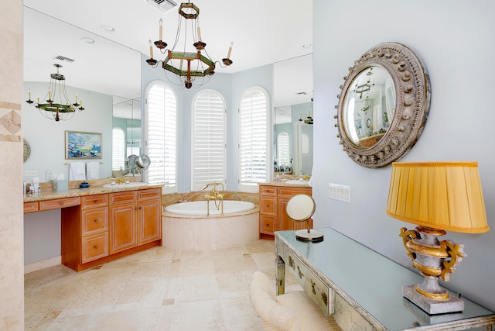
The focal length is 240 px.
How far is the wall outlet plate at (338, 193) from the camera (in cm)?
191.3
